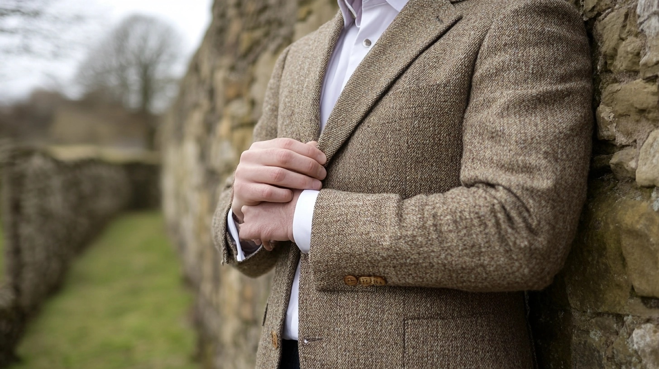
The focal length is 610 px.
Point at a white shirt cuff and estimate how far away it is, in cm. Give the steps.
Pixel: (303, 219)
Endpoints: (300, 251), (308, 190)
Apparent span = √((308 − 300)² + (251 − 190)²) = 62 px
Physical span ≈ 7.6 cm
Distance from the camera = focal length × physical span ÷ apparent span = 610 × 7.6 ÷ 62 = 74.8 cm
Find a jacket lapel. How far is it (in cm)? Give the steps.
Pixel: (316, 82)
Endpoints: (303, 142), (336, 12)
Apparent span = √((336 − 303)² + (142 − 12)²) = 134 px
Physical span ≈ 18.9 cm
Distance from the camera = focal length × physical span ÷ apparent span = 610 × 18.9 ÷ 134 = 86.0 cm
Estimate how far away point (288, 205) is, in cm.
77.3
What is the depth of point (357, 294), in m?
0.741
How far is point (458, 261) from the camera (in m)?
0.657
